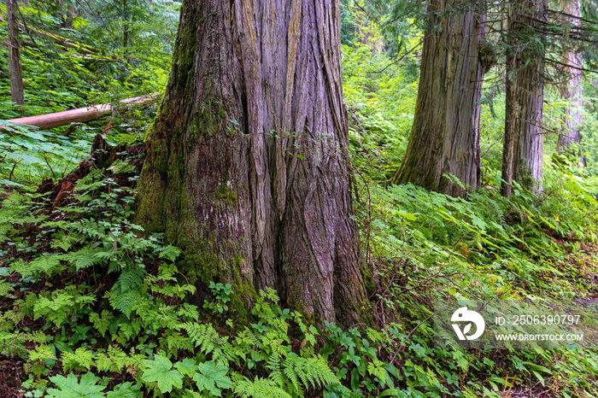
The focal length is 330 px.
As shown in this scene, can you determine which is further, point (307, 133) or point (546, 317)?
point (546, 317)

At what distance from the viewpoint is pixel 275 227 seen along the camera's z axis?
2.66 m

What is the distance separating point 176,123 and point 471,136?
533 cm

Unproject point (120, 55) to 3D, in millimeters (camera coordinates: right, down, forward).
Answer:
(-4024, -3236, 7375)

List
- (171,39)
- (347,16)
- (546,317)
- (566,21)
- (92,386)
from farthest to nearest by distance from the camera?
1. (347,16)
2. (171,39)
3. (566,21)
4. (546,317)
5. (92,386)

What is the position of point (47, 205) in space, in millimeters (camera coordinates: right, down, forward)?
(-2199, 56, 2867)

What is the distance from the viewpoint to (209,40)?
2465 millimetres

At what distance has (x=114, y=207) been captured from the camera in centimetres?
253

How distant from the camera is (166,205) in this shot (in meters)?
2.54

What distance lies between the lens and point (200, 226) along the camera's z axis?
243 centimetres

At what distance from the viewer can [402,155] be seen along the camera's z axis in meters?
7.29

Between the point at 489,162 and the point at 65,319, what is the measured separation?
7.85 metres

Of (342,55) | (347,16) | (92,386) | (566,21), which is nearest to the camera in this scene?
(92,386)

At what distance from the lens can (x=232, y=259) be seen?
2418 millimetres

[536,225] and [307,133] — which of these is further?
[536,225]

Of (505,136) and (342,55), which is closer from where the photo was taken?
(505,136)

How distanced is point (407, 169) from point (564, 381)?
4010mm

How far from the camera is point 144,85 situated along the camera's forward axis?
659 centimetres

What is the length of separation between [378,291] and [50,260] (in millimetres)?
2520

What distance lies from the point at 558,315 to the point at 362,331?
248 cm

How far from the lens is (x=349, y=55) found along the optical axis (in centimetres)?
1343

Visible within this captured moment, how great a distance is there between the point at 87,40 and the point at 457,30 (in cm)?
956

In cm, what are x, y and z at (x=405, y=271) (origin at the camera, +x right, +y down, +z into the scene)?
(111, 76, 343)
